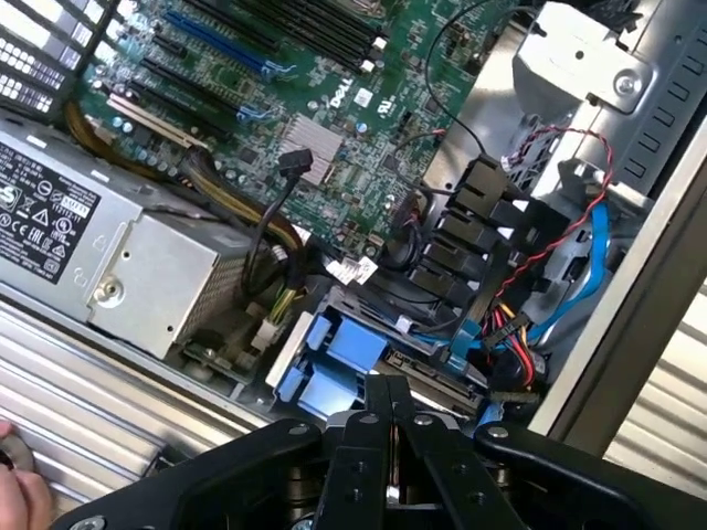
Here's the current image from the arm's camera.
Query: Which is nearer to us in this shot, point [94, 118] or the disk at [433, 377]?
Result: the disk at [433, 377]
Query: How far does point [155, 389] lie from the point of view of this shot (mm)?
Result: 396 millimetres
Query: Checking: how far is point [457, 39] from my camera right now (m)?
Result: 0.361 metres
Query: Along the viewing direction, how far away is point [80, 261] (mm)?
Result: 217 millimetres
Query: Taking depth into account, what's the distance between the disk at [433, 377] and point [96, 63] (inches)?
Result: 14.3 inches
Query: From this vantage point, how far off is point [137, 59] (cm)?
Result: 35.6 centimetres
